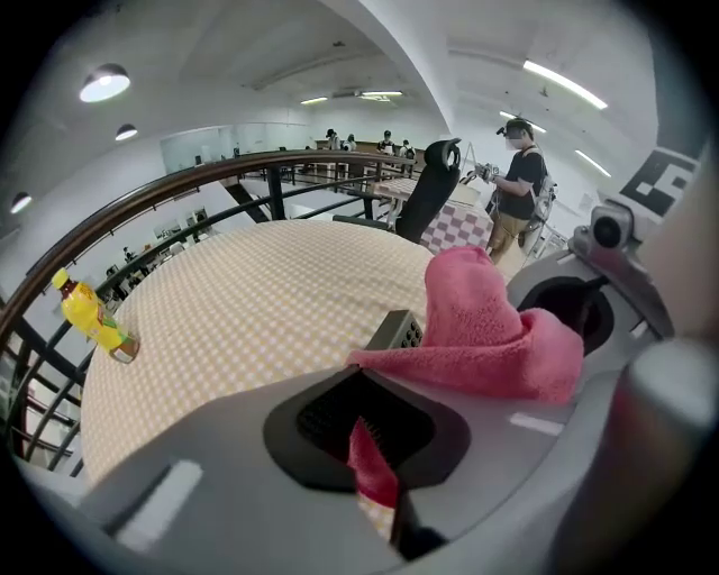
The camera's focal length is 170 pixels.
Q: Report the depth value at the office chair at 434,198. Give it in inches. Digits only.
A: 31
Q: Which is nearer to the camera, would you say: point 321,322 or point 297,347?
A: point 297,347
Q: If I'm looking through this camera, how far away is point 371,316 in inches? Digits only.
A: 12
